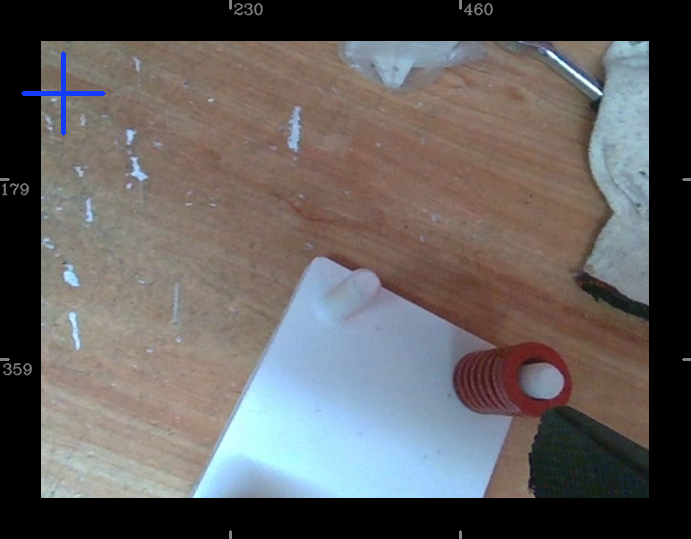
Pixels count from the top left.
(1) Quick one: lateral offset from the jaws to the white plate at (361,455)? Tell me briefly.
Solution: From here, 1.7 in right.
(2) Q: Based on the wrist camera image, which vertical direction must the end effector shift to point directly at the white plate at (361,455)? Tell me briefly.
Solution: The answer is down.
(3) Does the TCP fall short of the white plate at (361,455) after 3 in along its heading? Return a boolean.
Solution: True
